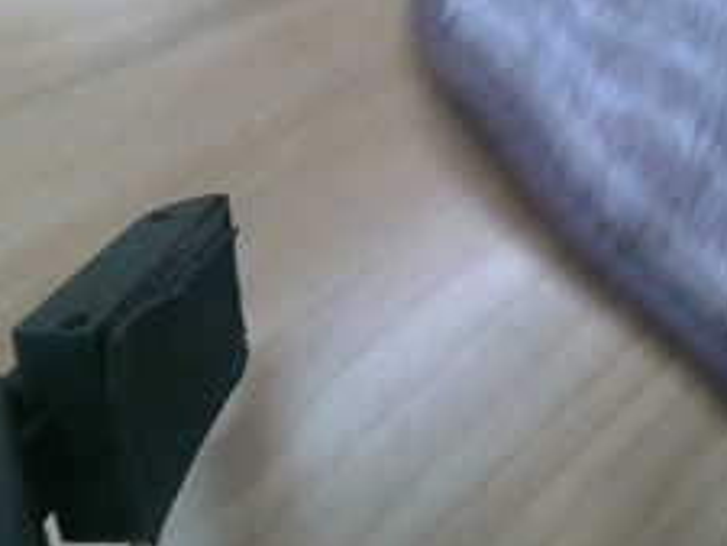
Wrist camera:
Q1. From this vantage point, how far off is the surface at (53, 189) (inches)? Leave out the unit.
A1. 5.5

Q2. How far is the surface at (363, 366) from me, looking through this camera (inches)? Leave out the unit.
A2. 4.9

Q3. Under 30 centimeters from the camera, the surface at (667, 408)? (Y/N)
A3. Y

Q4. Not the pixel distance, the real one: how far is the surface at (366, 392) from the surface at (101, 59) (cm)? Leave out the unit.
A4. 9.1

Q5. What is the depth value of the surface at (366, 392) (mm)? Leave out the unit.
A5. 122

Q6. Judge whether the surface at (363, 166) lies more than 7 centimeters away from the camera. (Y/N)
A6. Y

